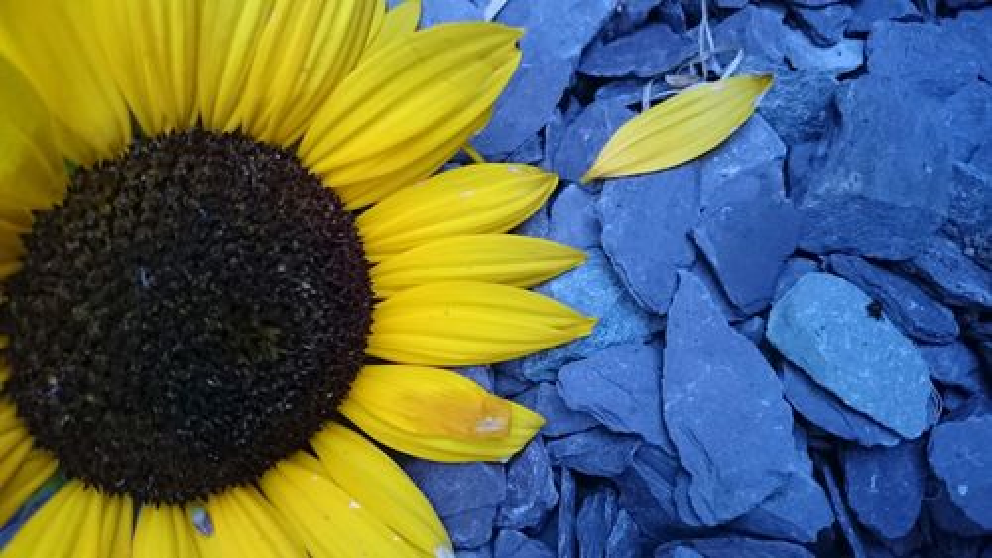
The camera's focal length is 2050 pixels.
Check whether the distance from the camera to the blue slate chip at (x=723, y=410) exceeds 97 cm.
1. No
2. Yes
1
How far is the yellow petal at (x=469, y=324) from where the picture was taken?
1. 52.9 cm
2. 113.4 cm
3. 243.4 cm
1
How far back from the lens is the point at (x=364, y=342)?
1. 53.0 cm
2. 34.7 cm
1
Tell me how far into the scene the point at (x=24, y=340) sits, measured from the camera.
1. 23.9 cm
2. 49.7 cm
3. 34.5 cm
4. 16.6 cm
2
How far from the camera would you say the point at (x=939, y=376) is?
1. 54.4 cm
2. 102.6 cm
1
